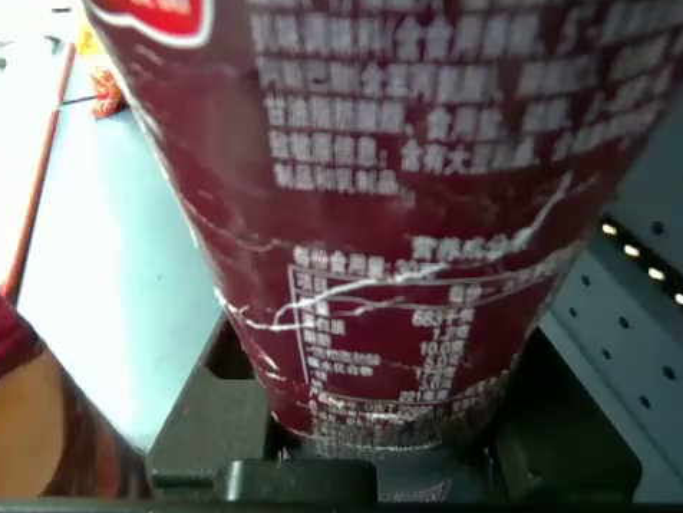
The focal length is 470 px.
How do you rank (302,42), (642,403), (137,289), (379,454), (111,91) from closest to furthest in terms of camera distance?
(302,42) → (379,454) → (642,403) → (137,289) → (111,91)

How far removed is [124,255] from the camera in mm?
296

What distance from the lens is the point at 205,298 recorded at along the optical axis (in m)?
0.27

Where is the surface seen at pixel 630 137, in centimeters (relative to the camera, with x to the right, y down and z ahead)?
(2.6, -1.1, 4.3)

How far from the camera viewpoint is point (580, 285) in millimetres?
231

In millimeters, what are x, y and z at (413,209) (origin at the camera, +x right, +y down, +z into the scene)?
(6, -4, 42)

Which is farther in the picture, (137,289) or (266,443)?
(137,289)

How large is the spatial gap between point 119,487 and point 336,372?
0.15m

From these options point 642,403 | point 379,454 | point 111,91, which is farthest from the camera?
point 111,91

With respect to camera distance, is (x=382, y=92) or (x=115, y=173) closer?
(x=382, y=92)

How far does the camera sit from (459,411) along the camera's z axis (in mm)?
70

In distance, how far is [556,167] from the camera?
4.1 cm

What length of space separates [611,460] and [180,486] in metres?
0.07

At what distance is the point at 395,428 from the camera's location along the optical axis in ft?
0.23

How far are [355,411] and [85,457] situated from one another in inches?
5.14

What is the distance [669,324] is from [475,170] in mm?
194

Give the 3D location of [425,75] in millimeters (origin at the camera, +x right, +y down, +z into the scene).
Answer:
(6, -13, 34)

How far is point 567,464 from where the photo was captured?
71mm

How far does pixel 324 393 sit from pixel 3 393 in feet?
0.35

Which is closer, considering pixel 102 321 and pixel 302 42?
pixel 302 42

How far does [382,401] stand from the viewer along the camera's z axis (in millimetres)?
65

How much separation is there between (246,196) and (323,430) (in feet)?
0.14

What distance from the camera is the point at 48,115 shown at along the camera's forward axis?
16.85 inches
